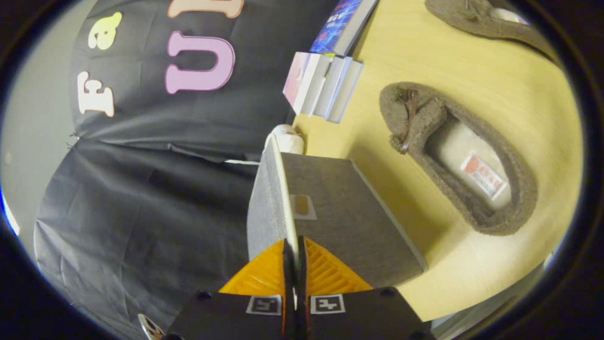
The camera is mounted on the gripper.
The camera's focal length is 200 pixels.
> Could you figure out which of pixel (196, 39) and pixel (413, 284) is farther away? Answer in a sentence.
That would be pixel (196, 39).
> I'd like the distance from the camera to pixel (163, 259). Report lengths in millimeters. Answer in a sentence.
That's 478 millimeters.
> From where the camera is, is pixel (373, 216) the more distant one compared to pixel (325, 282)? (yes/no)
Yes
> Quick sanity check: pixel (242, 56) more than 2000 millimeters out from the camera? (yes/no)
No
